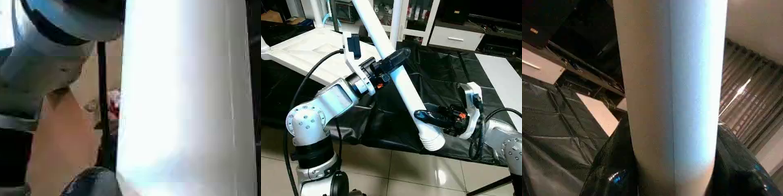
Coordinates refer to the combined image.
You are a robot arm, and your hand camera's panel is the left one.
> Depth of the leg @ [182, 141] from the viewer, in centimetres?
9.6 centimetres
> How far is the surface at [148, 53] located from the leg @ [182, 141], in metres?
0.030 metres
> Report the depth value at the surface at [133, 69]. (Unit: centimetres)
11.5 centimetres
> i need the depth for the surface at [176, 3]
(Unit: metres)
0.117 metres
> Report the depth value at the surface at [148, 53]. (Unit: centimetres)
11.3 centimetres
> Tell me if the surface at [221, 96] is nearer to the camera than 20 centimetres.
yes
